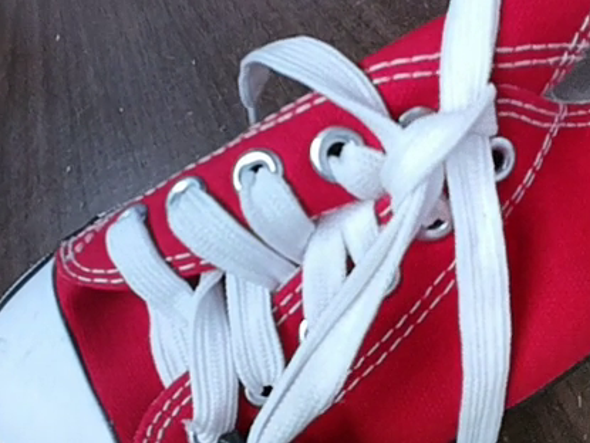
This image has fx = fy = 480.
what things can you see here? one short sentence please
there's a laced-up canvas sneaker with metal eyelets on a dark wood-look surface.
How far back from the lens is the spot at pixel (212, 6) in centimetres?
~16.6 centimeters
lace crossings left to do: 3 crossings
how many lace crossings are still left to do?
3 crossings left
Please report the distance between the lens and the toe cap located at (40, 384). Measure in centimetres.
~9.7 centimeters
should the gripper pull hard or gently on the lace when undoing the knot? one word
gently
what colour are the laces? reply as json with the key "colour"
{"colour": "white"}
Which is the more faraway one, the spot at pixel (393, 372) or the spot at pixel (30, 188)?
the spot at pixel (30, 188)
how far away is the spot at pixel (393, 372) from the spot at pixel (556, 71)
Measure in centimetres.
~6.5 centimeters
